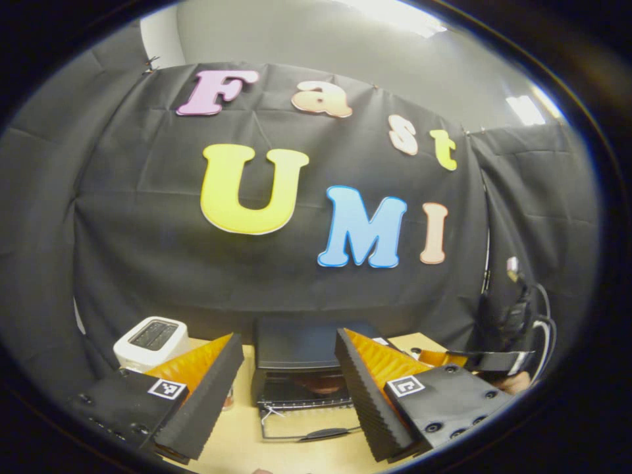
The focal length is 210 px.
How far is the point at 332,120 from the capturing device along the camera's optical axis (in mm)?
705

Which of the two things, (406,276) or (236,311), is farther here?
(406,276)

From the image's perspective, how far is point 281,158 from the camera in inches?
25.50

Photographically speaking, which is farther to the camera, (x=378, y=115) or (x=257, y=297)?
(x=378, y=115)

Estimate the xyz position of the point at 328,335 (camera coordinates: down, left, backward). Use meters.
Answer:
(0.286, -0.041, -0.489)

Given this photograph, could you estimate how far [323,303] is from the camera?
73.0cm

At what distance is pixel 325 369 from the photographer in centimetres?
34.4

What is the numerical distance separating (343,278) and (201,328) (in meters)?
0.557

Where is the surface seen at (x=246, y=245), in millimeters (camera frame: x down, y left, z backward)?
(29, 215, -628)

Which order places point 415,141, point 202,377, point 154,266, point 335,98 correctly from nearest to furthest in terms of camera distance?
point 202,377, point 154,266, point 335,98, point 415,141

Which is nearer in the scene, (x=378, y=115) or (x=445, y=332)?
(x=378, y=115)

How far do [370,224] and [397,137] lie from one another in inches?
19.00

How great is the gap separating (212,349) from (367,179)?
2.536 feet

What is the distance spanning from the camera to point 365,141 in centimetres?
74.6

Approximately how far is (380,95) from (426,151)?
0.375 m

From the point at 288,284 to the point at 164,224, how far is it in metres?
0.469

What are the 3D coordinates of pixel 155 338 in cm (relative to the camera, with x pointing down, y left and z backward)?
(28.0, 37.5, -33.9)

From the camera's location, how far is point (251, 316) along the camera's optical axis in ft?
2.154

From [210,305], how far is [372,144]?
3.001 feet

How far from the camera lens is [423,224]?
0.843 meters

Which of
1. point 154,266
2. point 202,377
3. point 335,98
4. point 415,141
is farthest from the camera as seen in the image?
point 415,141

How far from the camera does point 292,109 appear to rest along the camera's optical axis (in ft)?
2.175

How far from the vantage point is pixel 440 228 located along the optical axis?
0.874 metres
